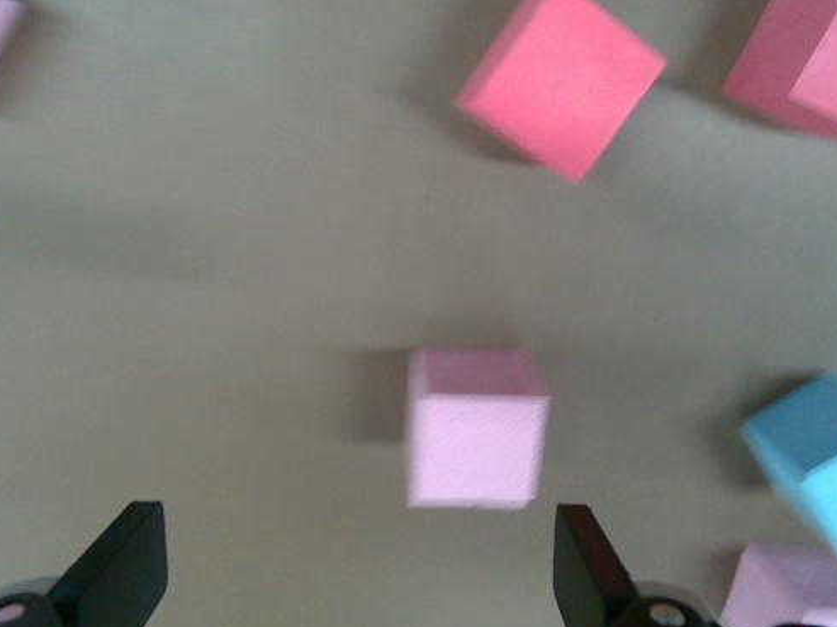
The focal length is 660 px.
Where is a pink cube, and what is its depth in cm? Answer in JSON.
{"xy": [476, 401], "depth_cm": 31.8}
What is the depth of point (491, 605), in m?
0.43
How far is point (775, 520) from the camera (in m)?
0.43
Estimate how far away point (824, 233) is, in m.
0.37
